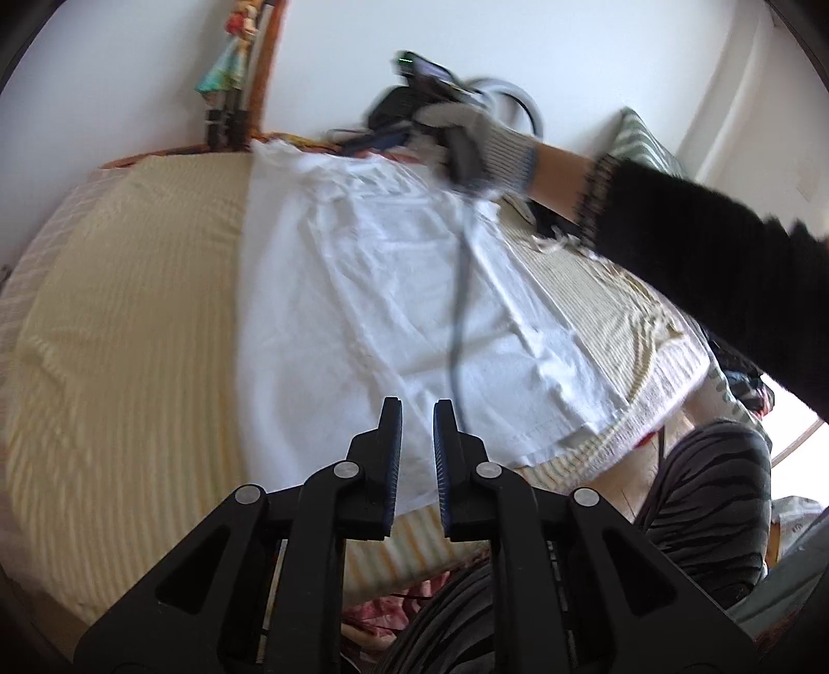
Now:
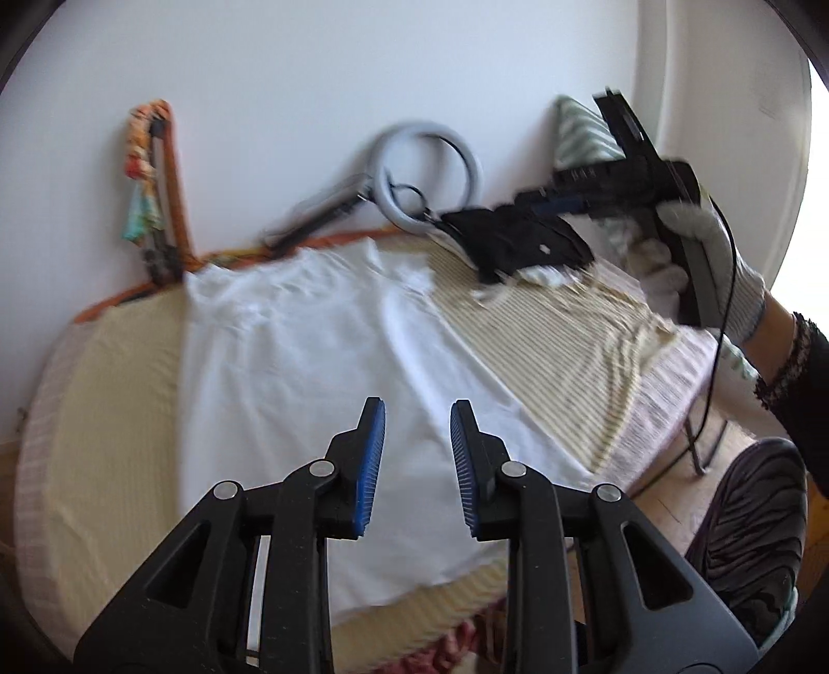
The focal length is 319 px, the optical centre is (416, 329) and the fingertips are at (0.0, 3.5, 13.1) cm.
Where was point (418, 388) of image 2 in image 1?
[498, 289]
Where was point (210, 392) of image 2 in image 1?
[285, 241]
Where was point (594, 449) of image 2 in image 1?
[627, 389]
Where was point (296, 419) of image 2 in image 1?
[383, 284]
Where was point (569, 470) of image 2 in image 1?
[613, 395]
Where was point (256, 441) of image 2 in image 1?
[338, 293]
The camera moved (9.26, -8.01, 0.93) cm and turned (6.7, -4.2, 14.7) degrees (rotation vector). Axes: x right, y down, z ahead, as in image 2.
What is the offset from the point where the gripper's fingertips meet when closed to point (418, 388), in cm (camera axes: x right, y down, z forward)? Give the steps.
Match in image 1: (498, 289)
Lens distortion: small
Corrected for the turn = (498, 289) rotated by (-6.7, 4.2, -14.7) degrees = (514, 303)
Parallax in x = 514 − 418 = 96 px
Pixels from centre = 514 − 416 = 98 px
Depth = (focal length × move right − pixels from centre × move ahead) ÷ parallax = (319 × 9.26 − 98 × 0.93) ÷ 96 = (2953.94 − 91.14) ÷ 96 = 2862.8 ÷ 96 = 29.8 cm
Right of the camera = (x − centre x) × depth ÷ focal length = (418 − 416) × 29.8 ÷ 319 = 0.2 cm
Down from the camera = (y − centre y) × depth ÷ focal length = (388 − 329) × 29.8 ÷ 319 = 5.5 cm
Offset = (right, down, depth) − fingertips = (0.2, 5.5, 29.8) − (0.0, 3.5, 13.1) = (0.2, 2.0, 16.7) cm
Between the fingers? no
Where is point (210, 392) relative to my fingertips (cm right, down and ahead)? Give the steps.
Match in image 1: (285, 241)
Lens distortion: too large to triangulate
Depth ≈ 26.5 cm
Right of the camera ≈ -20.5 cm
Down from the camera ≈ 6.3 cm
Offset = (right, down, depth) − fingertips = (-20.5, 6.3, 26.5) − (0.0, 3.5, 13.1) = (-20.5, 2.8, 13.4) cm
Between the fingers? no
